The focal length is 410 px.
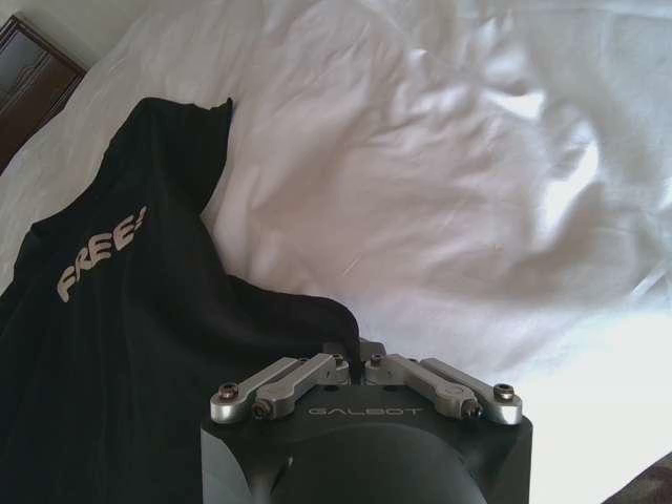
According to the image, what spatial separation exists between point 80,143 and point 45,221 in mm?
385

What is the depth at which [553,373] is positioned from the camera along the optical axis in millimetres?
199

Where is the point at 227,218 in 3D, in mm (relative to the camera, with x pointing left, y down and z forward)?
(96, -34, 380)

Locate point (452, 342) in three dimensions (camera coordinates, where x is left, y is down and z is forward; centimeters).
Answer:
(-6.6, 4.8, 22.4)

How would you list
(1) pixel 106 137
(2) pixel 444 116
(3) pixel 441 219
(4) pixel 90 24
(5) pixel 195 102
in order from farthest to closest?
(4) pixel 90 24, (1) pixel 106 137, (5) pixel 195 102, (2) pixel 444 116, (3) pixel 441 219

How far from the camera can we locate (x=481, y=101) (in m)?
0.301

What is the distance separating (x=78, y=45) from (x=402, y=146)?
3475 millimetres

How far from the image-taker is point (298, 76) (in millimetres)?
431

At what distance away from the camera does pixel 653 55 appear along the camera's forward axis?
23.6 centimetres

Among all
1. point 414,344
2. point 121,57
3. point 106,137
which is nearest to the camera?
point 414,344

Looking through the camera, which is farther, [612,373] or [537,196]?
[537,196]

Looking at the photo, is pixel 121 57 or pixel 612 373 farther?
pixel 121 57

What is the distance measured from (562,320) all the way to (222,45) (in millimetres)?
672

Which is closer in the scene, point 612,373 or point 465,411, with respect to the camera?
point 465,411

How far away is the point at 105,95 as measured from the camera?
3.331 feet

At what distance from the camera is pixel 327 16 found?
1.539 feet

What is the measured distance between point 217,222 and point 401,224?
0.191 m

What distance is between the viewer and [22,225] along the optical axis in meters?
0.874

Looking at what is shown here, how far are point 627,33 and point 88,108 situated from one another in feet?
3.823

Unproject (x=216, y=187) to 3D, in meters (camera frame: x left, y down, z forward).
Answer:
(0.121, -0.072, 0.435)

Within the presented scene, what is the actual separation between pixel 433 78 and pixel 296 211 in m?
0.157

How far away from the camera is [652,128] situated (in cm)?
22.6

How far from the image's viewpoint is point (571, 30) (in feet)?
0.901
